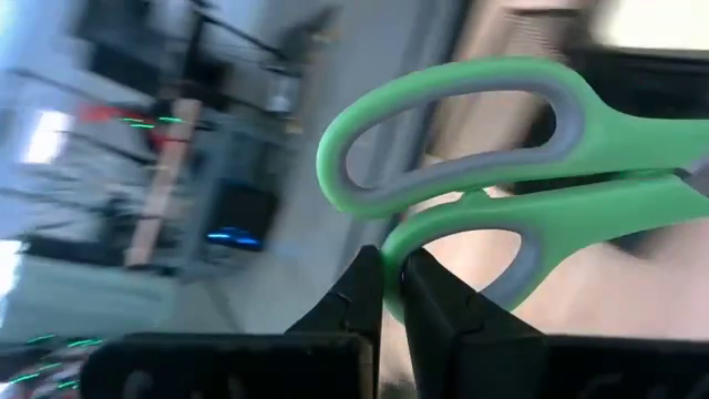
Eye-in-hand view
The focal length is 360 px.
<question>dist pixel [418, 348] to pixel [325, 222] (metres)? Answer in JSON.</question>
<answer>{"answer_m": 2.10}</answer>
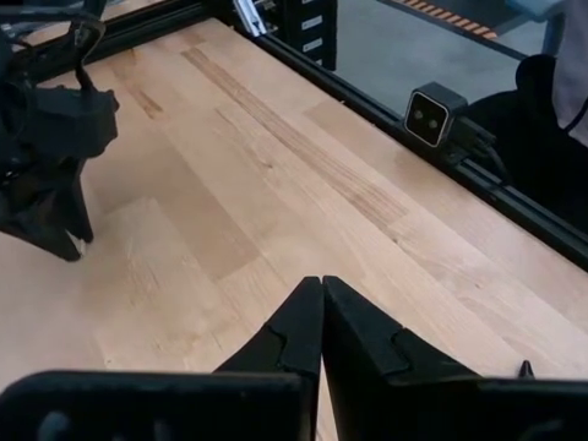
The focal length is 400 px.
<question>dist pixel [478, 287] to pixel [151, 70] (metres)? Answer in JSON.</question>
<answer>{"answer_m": 0.48}</answer>
